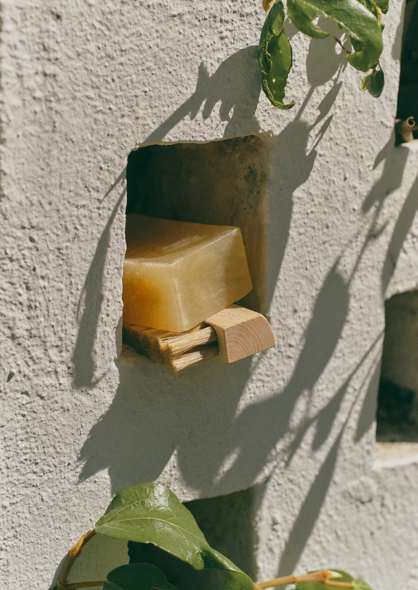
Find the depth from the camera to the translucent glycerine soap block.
574 millimetres
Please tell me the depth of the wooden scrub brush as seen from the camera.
584 millimetres
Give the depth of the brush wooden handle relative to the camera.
592 millimetres
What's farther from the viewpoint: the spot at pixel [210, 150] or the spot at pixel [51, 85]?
The spot at pixel [210, 150]
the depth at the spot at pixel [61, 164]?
529 millimetres
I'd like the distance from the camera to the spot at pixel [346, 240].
679 millimetres
